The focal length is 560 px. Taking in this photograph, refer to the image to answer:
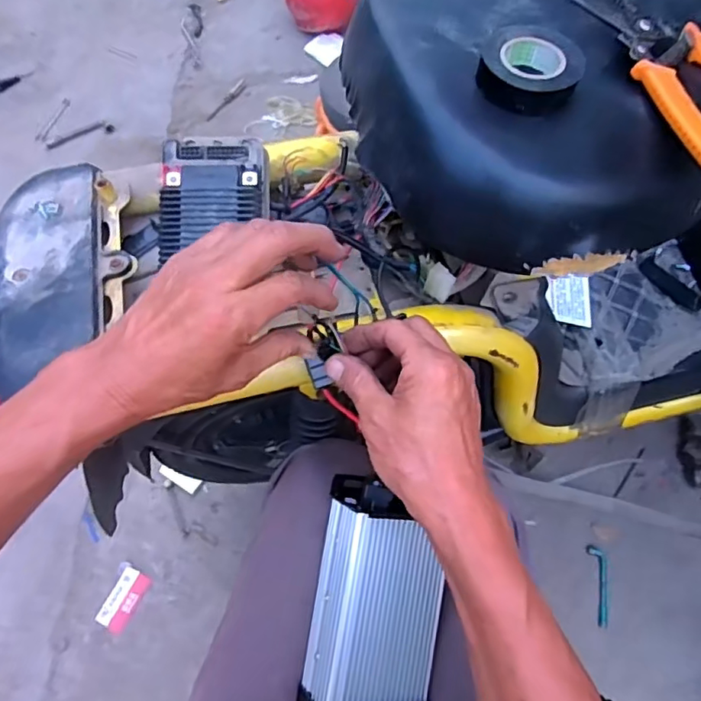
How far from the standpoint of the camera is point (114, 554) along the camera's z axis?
91.8cm

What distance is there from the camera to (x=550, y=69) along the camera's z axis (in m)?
0.33

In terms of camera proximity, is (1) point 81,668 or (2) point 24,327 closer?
(2) point 24,327

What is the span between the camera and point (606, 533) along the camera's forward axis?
877 millimetres

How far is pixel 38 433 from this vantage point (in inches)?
12.32

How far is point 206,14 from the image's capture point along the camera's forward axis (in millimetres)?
1591

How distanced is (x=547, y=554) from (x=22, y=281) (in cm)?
78.8

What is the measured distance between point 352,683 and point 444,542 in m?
0.18

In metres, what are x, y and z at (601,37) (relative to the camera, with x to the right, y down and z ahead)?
(0.154, -0.192, 0.343)

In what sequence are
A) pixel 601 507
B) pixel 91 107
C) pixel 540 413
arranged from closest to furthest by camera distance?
pixel 540 413 → pixel 601 507 → pixel 91 107

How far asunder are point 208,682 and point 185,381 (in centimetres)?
29.4

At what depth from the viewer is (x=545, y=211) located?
0.33 meters

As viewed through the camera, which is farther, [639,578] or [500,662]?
[639,578]

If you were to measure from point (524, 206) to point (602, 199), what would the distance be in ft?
0.15

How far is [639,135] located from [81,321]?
408 mm

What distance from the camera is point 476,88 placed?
1.131ft

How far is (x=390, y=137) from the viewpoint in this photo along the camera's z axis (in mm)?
363

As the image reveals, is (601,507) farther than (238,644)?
Yes

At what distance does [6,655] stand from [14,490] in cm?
73.6

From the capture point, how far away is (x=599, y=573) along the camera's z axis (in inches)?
33.40

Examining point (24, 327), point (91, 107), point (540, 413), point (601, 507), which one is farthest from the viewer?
point (91, 107)

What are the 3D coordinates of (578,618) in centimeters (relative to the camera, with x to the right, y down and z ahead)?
(33.3, 39.3, 81.8)

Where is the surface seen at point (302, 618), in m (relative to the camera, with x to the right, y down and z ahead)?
(-0.039, 0.217, 0.453)
